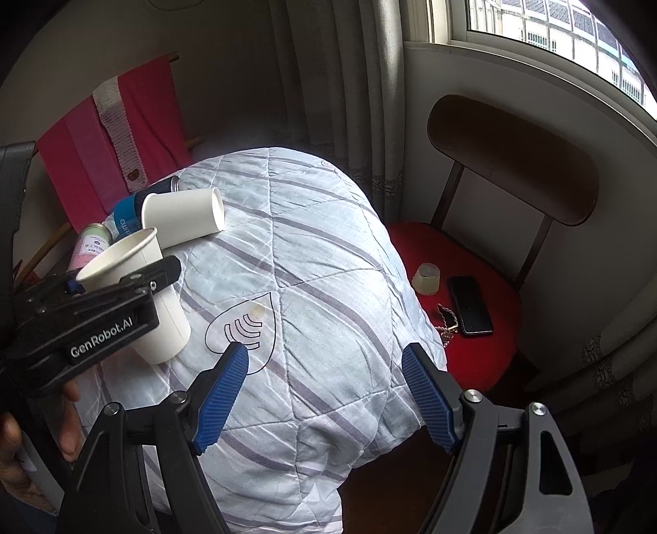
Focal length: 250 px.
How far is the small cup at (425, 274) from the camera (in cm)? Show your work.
True span ≈ 7.1 cm
Opposite edges: (424, 295), (427, 262)
Span in pixels = √((427 - 424)² + (295 - 262)²) = 33 px
Distance from the camera = focal length · true span / span in pixels = 250 · 7.1 / 33 = 53.8 cm
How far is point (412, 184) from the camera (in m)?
0.791
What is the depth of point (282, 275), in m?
0.217
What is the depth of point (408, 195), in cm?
83.1
